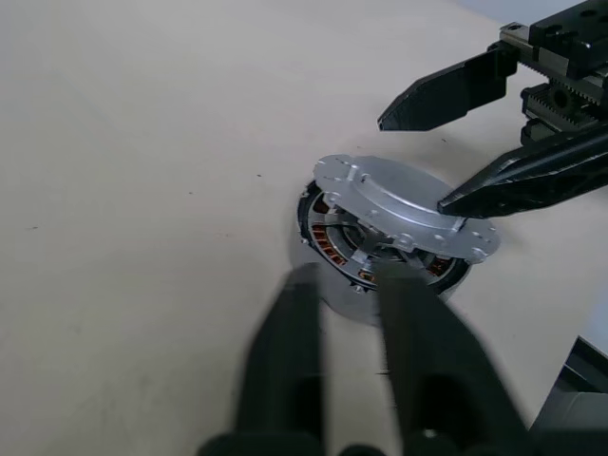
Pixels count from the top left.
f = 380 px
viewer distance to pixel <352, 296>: 151 mm
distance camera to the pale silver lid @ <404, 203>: 143 mm
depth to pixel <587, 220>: 242 mm
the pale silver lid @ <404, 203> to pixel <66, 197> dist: 159 mm
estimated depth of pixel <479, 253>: 140 mm
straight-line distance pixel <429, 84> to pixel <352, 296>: 109 mm
